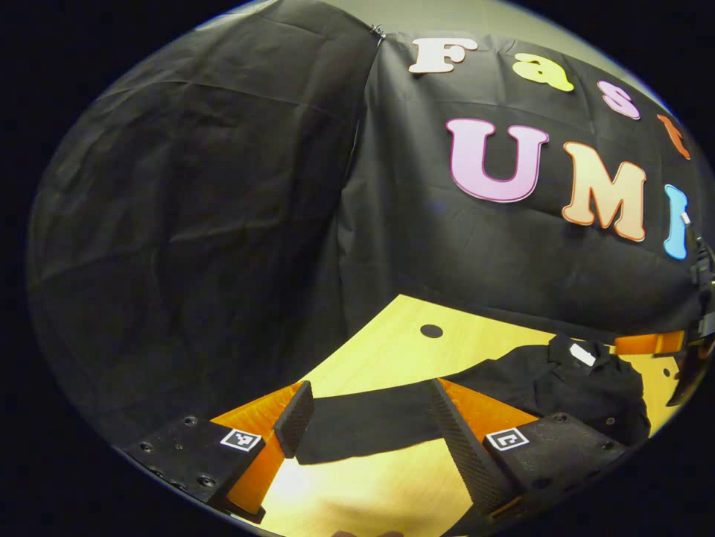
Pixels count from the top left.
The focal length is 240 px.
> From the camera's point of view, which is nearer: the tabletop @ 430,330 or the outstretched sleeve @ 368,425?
The outstretched sleeve
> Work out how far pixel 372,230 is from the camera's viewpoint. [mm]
830 millimetres
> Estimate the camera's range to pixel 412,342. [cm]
46.8 centimetres
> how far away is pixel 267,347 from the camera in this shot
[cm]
64.1 centimetres
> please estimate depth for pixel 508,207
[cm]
58.1 centimetres
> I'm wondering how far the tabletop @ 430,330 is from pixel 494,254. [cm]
36.0 centimetres
